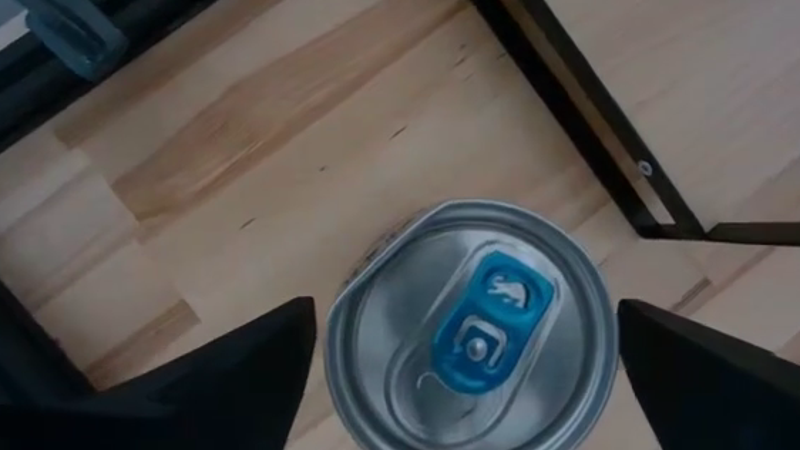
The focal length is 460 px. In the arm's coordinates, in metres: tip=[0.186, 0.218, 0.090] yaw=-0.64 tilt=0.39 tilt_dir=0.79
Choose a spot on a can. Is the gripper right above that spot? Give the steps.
Can: at (470, 359)
Where the gripper would land: (477, 324)
Error right in the image ≈ -0.006 m
Error up in the image ≈ -0.002 m
Image right, in the arm's axes = (cos(yaw), sin(yaw)) = (cos(-0.64), sin(-0.64)) = (0.802, -0.597)
Image up, in the arm's axes = (-sin(yaw), cos(yaw)) = (0.597, 0.802)
Move = error right × image right + error up × image up = -0.006 × (0.802, -0.597) + (-0.002) × (0.597, 0.802) = (-0.006, 0.002) m
Target = tip + move = (0.186, 0.218) + (-0.006, 0.002) = (0.180, 0.220) m
Distance to move = √((-0.006)² + 0.002²) = 0.006 m
Lined up (within 0.02 m)? 0.006 < 0.02, so yes
